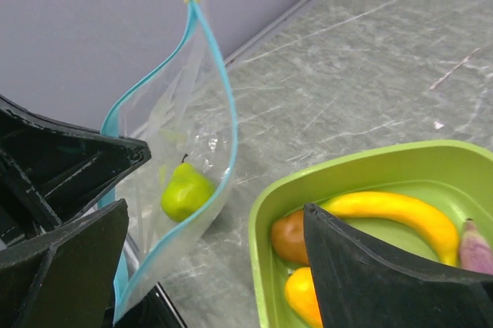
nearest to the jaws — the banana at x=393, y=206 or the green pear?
the green pear

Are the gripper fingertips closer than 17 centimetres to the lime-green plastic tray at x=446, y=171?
no

